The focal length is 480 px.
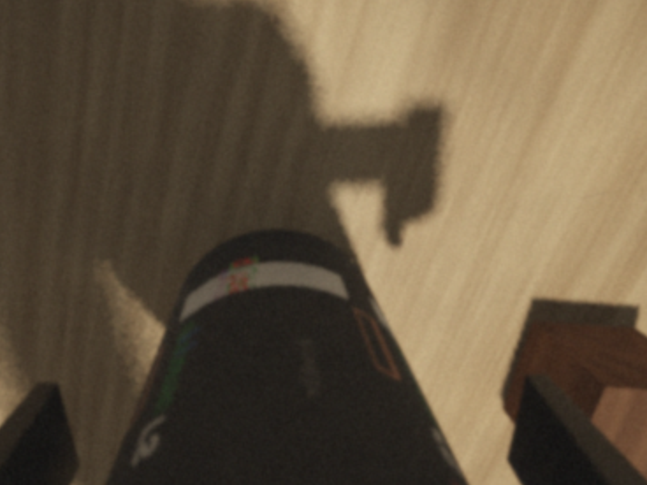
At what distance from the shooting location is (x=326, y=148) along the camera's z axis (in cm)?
14.2

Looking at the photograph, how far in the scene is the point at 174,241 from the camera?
0.146 meters

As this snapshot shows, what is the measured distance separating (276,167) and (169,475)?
10.0cm

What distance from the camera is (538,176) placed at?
153 mm

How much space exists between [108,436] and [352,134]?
0.138 metres

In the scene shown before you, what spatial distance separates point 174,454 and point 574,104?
143 millimetres

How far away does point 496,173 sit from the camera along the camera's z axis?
5.95 inches

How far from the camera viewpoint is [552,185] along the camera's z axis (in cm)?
15.5

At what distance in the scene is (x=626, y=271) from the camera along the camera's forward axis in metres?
0.168

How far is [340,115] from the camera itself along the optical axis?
0.140 meters

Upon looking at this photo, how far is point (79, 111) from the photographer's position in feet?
0.427

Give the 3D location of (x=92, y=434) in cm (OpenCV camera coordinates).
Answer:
(-8.6, 7.1, 16.6)

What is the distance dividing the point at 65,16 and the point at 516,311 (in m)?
0.163

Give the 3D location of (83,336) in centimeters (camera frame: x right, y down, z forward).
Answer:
(-8.1, 3.2, 15.2)
